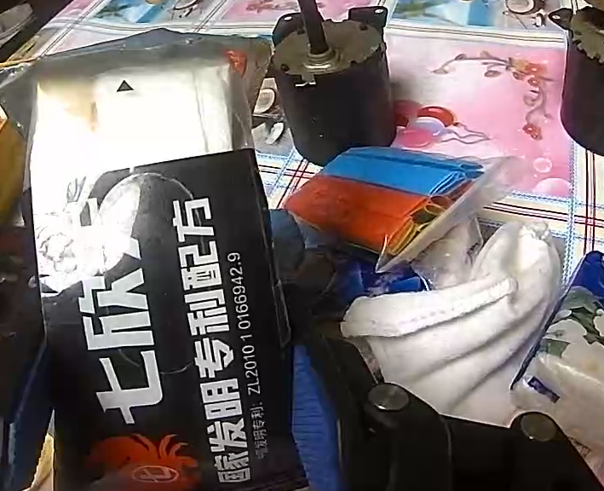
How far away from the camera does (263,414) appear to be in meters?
0.104

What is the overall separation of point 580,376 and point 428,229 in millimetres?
72

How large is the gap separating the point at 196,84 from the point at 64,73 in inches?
1.19

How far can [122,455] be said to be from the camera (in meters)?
0.097

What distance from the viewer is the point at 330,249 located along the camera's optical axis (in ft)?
0.687

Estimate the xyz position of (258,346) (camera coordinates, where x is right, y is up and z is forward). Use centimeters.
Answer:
(-0.8, -2.0, 10.4)

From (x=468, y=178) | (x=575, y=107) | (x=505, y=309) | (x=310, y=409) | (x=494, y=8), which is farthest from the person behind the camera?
(x=494, y=8)

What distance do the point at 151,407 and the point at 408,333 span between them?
7.9 cm

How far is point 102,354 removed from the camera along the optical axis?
0.313ft

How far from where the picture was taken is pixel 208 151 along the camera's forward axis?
0.339ft

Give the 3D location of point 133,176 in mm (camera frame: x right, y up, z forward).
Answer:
(-33, 13, 100)

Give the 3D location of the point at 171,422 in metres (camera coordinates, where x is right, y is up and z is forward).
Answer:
(-0.024, -0.036, 0.098)

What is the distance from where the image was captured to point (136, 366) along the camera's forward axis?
9.7 cm

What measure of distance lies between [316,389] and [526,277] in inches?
3.65

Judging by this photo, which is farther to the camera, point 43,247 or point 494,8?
point 494,8

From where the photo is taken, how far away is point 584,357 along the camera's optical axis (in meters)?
0.137

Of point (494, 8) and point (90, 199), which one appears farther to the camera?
point (494, 8)

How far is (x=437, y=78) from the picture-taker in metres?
0.302

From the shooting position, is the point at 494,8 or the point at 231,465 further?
the point at 494,8

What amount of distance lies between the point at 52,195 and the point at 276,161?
197mm

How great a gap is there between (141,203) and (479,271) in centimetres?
10.1

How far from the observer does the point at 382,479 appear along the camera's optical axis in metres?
0.073

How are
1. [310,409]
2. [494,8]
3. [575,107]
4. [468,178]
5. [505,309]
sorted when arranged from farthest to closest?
[494,8] → [575,107] → [468,178] → [505,309] → [310,409]
